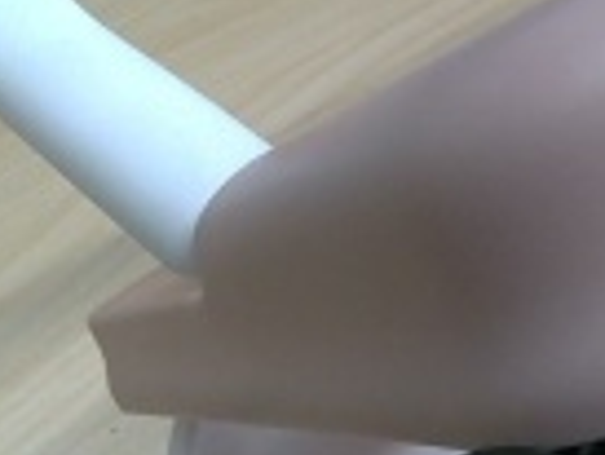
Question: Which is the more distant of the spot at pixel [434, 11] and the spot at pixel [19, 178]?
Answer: the spot at pixel [434, 11]

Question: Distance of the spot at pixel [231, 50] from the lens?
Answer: around 44.3 cm

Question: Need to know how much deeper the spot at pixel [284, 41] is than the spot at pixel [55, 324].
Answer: around 9.0 cm

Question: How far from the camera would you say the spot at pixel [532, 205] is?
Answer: around 6.8 cm

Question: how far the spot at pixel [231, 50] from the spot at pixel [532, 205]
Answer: around 38.5 cm

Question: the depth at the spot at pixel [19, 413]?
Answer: around 33.7 cm

